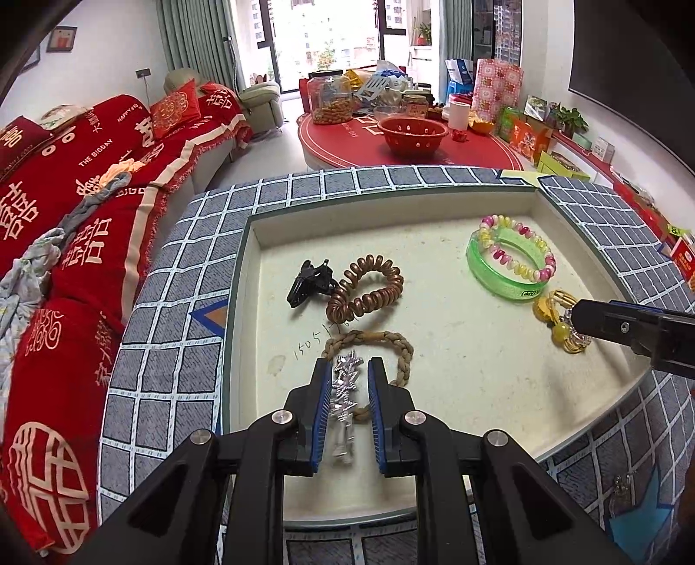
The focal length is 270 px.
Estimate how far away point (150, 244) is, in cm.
69.8
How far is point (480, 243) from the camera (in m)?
0.18
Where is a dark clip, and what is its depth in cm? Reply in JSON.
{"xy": [312, 279], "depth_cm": 17.2}
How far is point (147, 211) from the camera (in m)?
0.68
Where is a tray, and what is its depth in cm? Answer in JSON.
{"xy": [488, 365], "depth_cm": 14.5}
